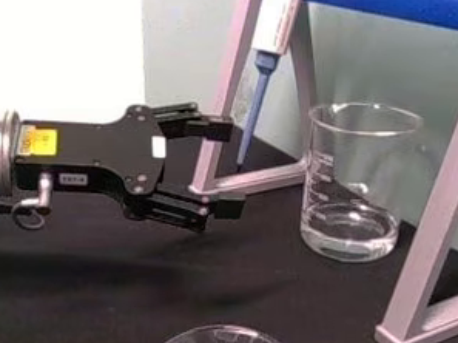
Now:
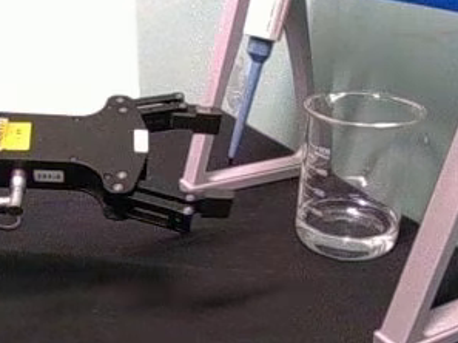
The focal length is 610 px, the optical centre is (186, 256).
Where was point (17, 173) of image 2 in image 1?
[45, 177]
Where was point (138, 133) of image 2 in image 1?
[156, 140]
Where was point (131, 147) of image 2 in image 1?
[150, 153]
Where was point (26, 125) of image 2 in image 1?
[52, 132]
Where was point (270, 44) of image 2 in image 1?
[277, 57]
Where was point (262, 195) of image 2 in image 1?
[269, 200]
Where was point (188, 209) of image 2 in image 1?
[204, 210]
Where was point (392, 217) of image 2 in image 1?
[392, 221]
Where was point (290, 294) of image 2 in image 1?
[296, 292]
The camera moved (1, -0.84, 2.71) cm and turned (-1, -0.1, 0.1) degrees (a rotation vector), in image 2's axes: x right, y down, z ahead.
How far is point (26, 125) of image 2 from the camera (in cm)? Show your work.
In image 1: (52, 132)
Lens distortion: small
With the camera's turn undone = (52, 132) rotated by (1, 0.1, -0.1) degrees = (52, 121)
Parallax in x = 52 − 26 = 26 px
Pixels from centre = 52 − 186 = -134 px
Depth = (focal length × move right − pixels from centre × move ahead) ÷ parallax = (610 × 1 − (-134) × 2.71) ÷ 26 = (610 − (-363.14)) ÷ 26 = 973.14 ÷ 26 = 37.4 cm
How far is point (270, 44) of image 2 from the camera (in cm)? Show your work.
In image 1: (277, 57)
Lens distortion: small
With the camera's turn undone = (277, 57) rotated by (1, 0.1, -0.1) degrees = (278, 45)
Parallax in x = 278 − 270 = 8 px, too small to triangulate
Estimated depth ≈ 47.4 cm
